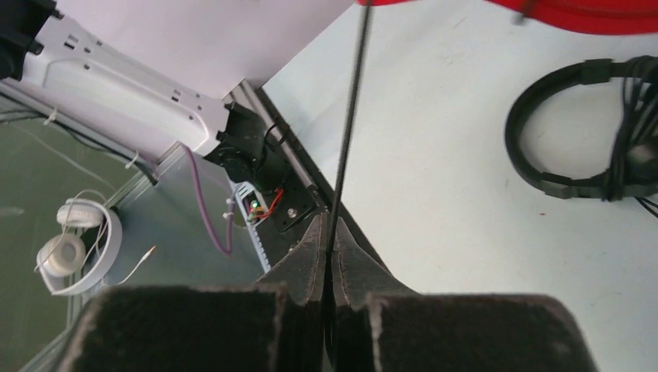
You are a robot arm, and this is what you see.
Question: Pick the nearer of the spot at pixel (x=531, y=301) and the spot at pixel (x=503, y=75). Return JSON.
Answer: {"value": "spot at pixel (x=531, y=301)"}

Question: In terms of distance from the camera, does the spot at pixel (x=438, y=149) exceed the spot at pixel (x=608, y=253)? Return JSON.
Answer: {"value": true}

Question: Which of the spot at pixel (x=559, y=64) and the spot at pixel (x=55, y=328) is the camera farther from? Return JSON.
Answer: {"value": "spot at pixel (x=55, y=328)"}

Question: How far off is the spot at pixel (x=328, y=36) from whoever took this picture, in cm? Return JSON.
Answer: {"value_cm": 67.0}

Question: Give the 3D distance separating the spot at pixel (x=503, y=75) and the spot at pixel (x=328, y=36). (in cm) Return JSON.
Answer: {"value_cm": 36.1}

